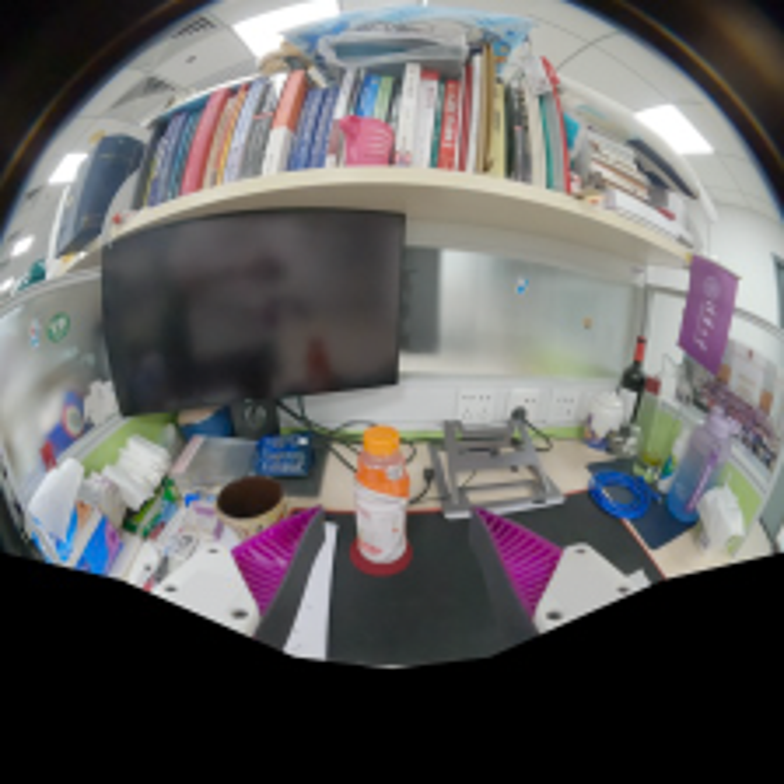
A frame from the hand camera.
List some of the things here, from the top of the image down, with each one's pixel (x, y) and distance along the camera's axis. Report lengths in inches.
1. black computer monitor: [218, 309], 16.5 in
2. dark wine bottle: [631, 386], 22.9 in
3. blue cable coil: [638, 488], 17.8 in
4. brown cup: [246, 505], 14.6 in
5. red round coaster: [365, 565], 14.4 in

